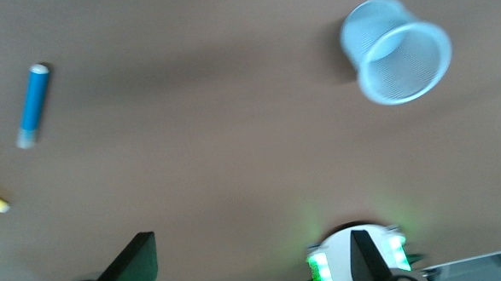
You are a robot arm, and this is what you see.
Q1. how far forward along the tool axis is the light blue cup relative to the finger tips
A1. About 25.7 centimetres

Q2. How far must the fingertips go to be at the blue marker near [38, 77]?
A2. About 36.8 centimetres

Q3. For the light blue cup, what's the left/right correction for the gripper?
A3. Right by 16.7 centimetres

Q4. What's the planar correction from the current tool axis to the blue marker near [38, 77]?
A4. Left by 26.8 centimetres, up by 8.0 centimetres

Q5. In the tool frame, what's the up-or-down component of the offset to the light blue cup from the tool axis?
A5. Up by 10.9 centimetres

